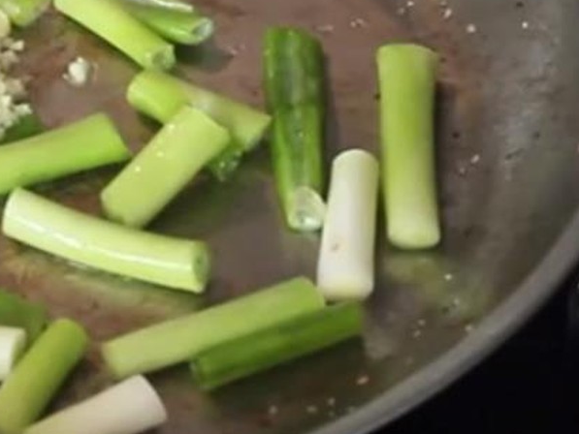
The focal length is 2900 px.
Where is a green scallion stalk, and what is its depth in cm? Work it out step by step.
Position in the image: (208, 327)
Endpoints: (107, 363), (317, 290)
Span in pixels = √((317 − 107)² + (363 − 290)²) = 222 px
True span ≈ 4.4 cm
Distance = focal length × true span / span in pixels = 2900 × 4.4 / 222 = 57.5 cm
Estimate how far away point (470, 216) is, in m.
0.597
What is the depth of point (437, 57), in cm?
62.8
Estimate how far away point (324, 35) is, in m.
0.636
